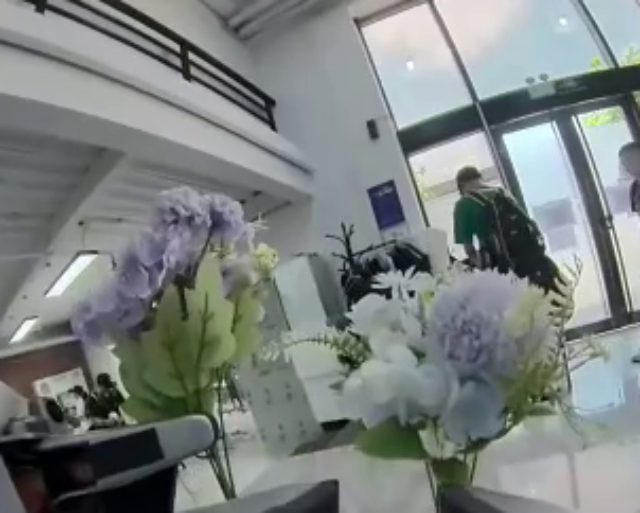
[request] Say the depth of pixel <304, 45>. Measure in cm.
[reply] I'd say 412.8 cm.
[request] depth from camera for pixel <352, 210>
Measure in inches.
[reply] Around 144.7 in.
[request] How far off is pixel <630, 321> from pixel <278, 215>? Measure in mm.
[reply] Around 4297 mm.
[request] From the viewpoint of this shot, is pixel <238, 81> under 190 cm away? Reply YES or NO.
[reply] NO
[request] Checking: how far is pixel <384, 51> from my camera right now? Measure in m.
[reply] The camera is 3.829 m from pixel <384, 51>.
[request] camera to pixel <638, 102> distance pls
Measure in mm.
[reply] The depth is 2521 mm.
